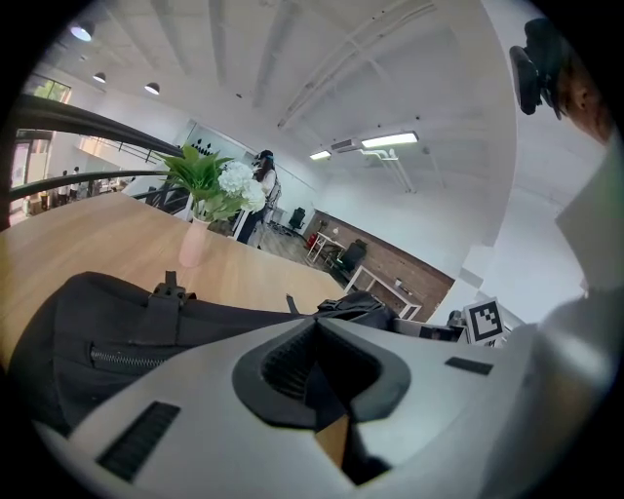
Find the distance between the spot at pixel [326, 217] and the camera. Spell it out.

Seventeen feet.

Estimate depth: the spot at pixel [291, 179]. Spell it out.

Eighteen feet.

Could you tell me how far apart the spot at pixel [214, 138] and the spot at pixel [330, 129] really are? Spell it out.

Fourteen feet.

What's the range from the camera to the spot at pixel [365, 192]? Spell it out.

Thirteen feet.

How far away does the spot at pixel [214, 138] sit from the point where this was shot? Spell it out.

Fourteen feet.

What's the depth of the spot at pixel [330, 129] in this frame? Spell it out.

Eleven feet.

